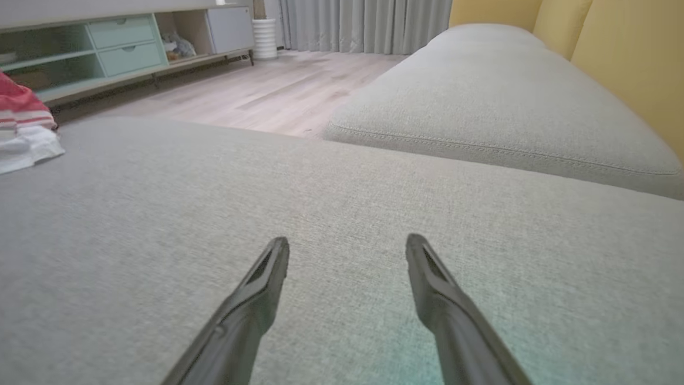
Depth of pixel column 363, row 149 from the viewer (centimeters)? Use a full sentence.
From the lens, pixel column 363, row 149 is about 32.8 centimeters away.
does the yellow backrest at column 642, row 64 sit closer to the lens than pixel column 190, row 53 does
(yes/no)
yes
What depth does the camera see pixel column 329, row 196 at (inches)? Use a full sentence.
The range from the camera to pixel column 329, row 196 is 8.5 inches.
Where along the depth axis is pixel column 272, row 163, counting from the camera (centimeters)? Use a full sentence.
Looking through the camera, pixel column 272, row 163 is about 27.2 centimeters away.
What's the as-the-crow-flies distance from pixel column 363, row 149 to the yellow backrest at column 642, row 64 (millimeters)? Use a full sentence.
The distance separating pixel column 363, row 149 and the yellow backrest at column 642, row 64 is roughly 720 millimeters.
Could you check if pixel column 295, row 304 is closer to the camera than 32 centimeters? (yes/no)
yes
